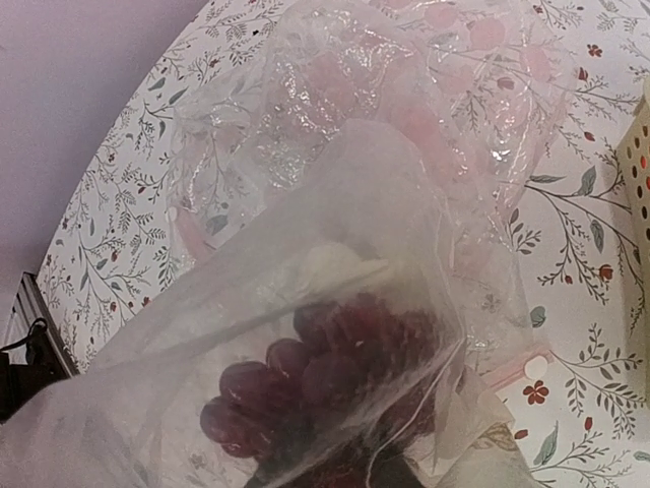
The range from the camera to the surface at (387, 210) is 242 millimeters.
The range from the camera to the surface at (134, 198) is 347 millimeters.
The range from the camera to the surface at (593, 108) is 207 millimeters.
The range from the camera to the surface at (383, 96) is 268 millimeters.
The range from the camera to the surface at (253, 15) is 364 millimeters.
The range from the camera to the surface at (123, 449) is 232 millimeters.
